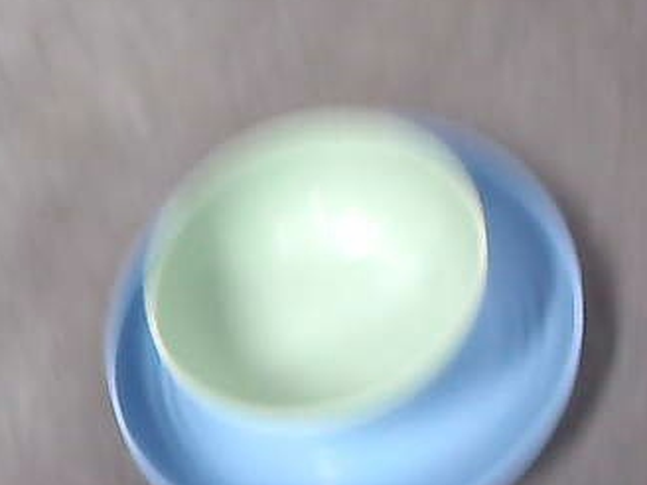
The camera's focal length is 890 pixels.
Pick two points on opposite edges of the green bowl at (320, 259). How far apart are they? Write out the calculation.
True span ≈ 13.4 cm
Opposite edges: (146, 266), (486, 266)
Apparent span = 486 - 146 = 340 px
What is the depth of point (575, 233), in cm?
36.9
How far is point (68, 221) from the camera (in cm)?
47.4
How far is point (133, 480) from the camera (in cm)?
40.0
